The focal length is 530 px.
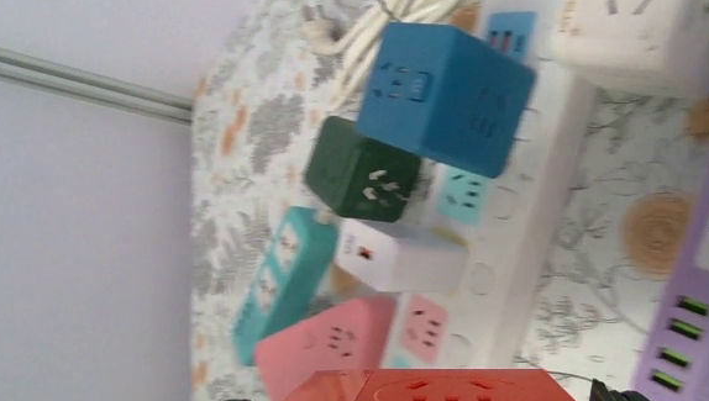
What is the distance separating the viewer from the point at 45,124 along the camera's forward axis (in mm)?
762

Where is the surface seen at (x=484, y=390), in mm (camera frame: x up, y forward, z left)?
(-38, 100, -26)

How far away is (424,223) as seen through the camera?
320 millimetres

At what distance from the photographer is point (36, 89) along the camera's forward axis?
0.772 meters

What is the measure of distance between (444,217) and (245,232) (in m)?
0.349

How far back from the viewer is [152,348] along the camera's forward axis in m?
0.719

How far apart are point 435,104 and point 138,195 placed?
65.1 centimetres

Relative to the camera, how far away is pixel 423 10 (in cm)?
37.1

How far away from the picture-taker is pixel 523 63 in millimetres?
259

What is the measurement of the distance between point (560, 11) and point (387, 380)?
18.7 cm

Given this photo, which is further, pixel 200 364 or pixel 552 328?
pixel 200 364

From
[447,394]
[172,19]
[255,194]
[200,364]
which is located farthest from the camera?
[172,19]

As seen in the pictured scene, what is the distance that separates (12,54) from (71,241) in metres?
0.251

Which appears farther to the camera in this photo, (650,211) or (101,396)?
(101,396)

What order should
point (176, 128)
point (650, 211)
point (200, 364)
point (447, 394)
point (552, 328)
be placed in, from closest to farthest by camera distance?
point (447, 394) → point (650, 211) → point (552, 328) → point (200, 364) → point (176, 128)

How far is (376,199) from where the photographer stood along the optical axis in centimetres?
36.5

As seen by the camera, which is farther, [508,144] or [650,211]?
[508,144]

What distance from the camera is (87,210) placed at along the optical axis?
0.747m

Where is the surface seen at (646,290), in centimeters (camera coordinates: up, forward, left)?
(-4.2, 22.9, -13.6)

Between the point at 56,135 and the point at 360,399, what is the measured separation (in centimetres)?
78.3

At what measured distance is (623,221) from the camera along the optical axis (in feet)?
0.804

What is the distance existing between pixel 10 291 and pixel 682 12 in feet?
2.384

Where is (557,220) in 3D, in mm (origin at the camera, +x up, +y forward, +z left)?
(-11, 275, -110)
